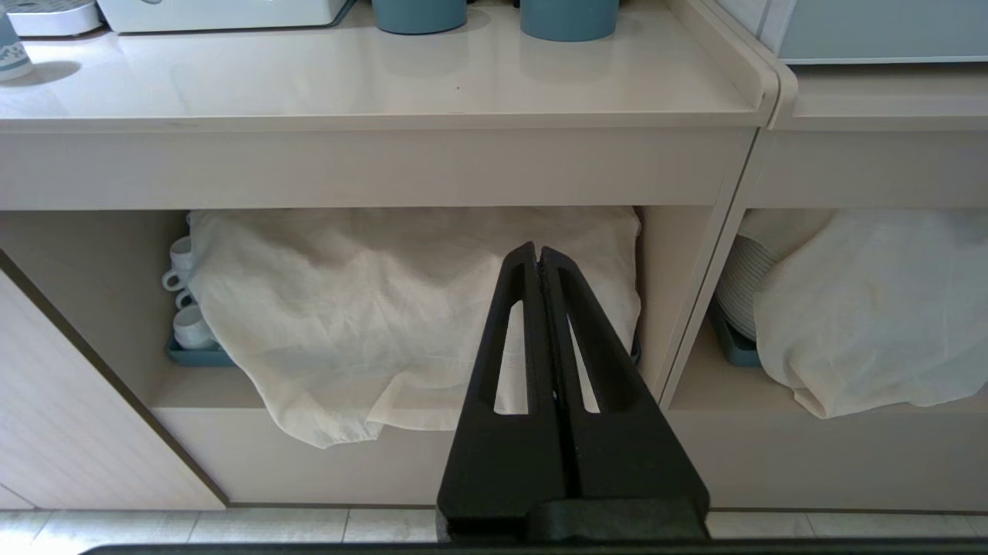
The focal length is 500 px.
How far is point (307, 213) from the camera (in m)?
0.82
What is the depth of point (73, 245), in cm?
67.7
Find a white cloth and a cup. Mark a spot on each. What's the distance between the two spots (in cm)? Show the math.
White cloth: at (344, 291), depth ≈ 76.6 cm
Cup: at (194, 334), depth ≈ 83.6 cm
Difference across the image ≈ 28.6 cm
Depth difference = 83.6 − 76.6 = 7.0 cm
Straight-line distance = √(difference across the image² + depth difference²) = √(28.6² + 7.0²) = 29.4 cm
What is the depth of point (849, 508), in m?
1.03
